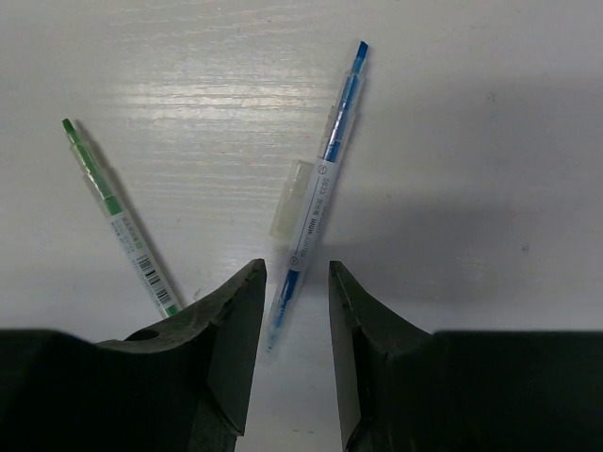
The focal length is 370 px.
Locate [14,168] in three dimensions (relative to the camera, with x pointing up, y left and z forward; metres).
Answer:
(0.025, 0.136, 0.168)

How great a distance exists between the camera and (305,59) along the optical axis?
0.14m

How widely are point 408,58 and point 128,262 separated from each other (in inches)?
5.92

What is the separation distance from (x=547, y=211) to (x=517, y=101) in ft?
0.15

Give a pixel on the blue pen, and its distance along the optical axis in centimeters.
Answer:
[320, 188], 15.2 centimeters

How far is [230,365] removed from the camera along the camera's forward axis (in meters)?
0.09

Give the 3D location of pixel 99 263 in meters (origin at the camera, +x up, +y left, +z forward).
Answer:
(-0.019, 0.101, 0.176)

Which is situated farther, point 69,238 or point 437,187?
point 69,238

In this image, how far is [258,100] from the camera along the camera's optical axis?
5.78 inches

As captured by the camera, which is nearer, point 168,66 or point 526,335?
point 526,335

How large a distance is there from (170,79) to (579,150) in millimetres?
161

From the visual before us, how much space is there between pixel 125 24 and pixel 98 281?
11.6 cm

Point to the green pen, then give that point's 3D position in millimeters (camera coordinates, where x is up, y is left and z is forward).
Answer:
[119,221], at (1, 85, 164)

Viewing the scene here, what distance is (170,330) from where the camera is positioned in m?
0.08

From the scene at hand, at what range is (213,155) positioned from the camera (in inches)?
6.10

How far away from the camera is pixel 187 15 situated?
142 millimetres

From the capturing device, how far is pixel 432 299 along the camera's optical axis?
0.16 meters

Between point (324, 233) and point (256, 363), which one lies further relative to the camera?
point (256, 363)

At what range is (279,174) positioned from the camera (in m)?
0.15
